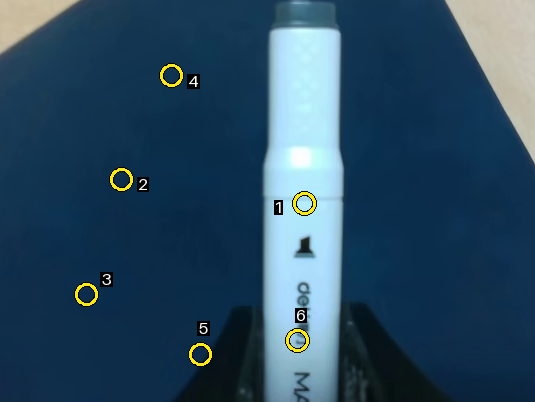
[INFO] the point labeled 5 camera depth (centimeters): 14.6
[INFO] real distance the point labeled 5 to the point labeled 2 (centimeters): 4.9
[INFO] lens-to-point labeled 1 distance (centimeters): 10.0
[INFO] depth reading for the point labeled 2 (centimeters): 13.9
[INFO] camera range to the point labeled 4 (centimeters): 13.7
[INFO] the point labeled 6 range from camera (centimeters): 10.3
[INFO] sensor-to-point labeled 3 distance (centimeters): 14.2
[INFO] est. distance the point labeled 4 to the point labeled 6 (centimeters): 7.1
